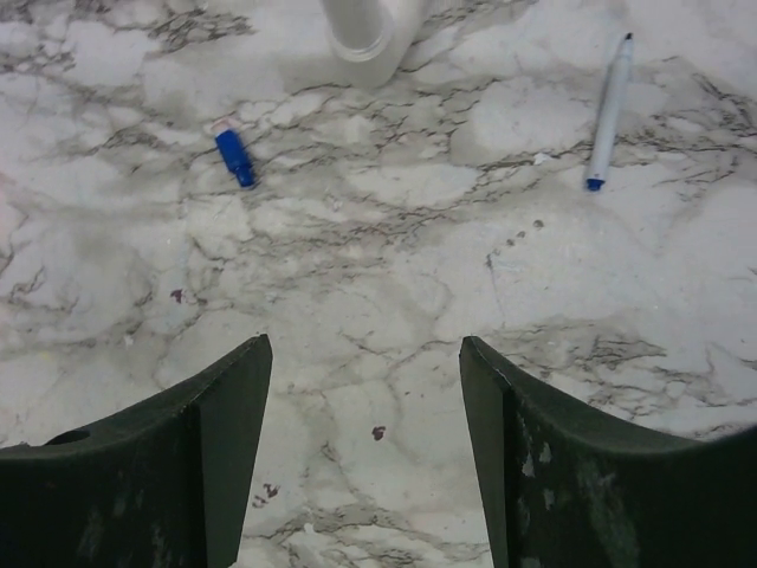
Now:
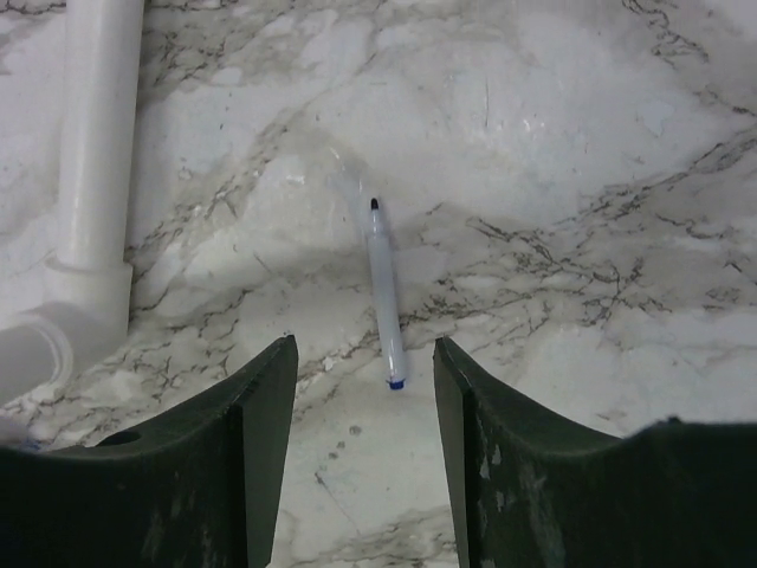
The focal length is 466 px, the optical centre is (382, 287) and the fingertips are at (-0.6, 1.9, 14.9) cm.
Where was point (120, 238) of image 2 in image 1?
out of view
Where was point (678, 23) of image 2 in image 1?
out of view
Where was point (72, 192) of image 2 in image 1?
out of view
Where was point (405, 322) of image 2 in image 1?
[615, 142]
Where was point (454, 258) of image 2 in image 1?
[673, 101]
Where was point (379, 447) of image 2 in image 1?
[553, 246]
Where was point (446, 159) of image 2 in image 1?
[692, 22]
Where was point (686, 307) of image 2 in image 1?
out of view
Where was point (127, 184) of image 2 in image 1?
out of view
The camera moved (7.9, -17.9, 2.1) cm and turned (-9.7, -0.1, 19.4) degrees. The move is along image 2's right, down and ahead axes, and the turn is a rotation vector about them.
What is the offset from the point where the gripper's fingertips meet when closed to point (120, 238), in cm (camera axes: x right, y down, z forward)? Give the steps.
Match in image 1: out of view, so can't triangulate
Estimated depth ≈ 20.3 cm
Right of the camera ≈ -11.6 cm
Down from the camera ≈ -2.2 cm
From the fingertips = (right, down, depth) − fingertips = (-11.6, -2.2, 20.3) − (-0.6, 1.9, 14.9) = (-11.0, -4.1, 5.4) cm
Is that point where the fingertips would close? no
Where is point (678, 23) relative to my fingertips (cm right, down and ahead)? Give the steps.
Match in image 1: out of view, so can't triangulate
Estimated depth ≈ 18.0 cm
Right of the camera ≈ 11.6 cm
Down from the camera ≈ -10.4 cm
From the fingertips = (right, down, depth) − fingertips = (11.6, -10.4, 18.0) − (-0.6, 1.9, 14.9) = (12.2, -12.3, 3.1) cm
Is that point where the fingertips would close? no
